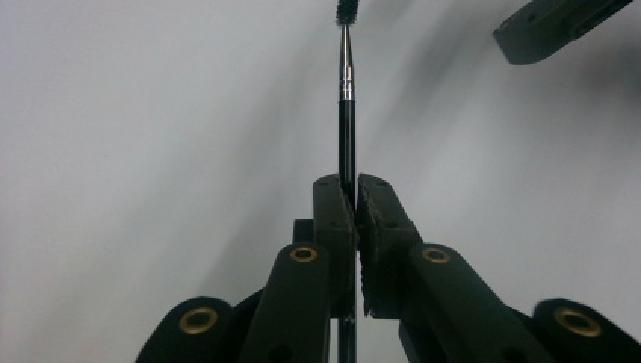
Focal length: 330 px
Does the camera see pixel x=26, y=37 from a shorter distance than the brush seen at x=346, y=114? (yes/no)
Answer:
no
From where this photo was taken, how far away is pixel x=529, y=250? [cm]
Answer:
Its depth is about 17.5 cm.
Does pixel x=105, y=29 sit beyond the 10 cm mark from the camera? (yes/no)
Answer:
yes
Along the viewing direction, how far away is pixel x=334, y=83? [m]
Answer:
Close to 0.205 m.
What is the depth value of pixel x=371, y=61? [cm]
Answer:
About 21.1 cm.
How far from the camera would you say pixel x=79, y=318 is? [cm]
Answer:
The camera is 15.9 cm from pixel x=79, y=318.
